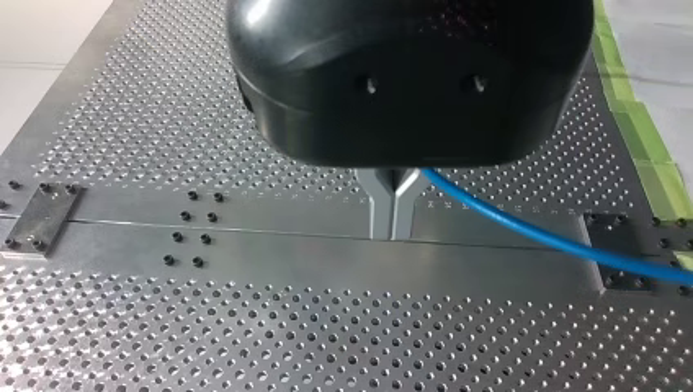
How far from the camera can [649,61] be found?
77.0 cm

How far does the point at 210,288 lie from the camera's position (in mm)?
500

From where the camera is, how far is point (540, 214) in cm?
56.7

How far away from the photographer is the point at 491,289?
50.4 cm

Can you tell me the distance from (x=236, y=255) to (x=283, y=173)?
0.417ft

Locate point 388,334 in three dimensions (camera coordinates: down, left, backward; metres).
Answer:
(0.117, -0.034, -0.475)

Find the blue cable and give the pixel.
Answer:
[530, 236]

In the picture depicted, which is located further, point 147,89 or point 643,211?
point 147,89

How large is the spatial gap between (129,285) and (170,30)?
1.572 feet

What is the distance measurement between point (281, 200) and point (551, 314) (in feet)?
1.025

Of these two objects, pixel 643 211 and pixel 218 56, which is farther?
pixel 218 56

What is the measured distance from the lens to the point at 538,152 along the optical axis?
63.3cm

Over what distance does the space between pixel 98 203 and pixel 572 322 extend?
1.716 ft

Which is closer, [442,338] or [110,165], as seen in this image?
[442,338]

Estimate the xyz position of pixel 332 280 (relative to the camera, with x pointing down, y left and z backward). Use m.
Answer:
(0.070, 0.020, -0.509)

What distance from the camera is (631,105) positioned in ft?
2.280

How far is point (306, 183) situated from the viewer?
594 mm

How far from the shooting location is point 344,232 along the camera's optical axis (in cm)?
54.8
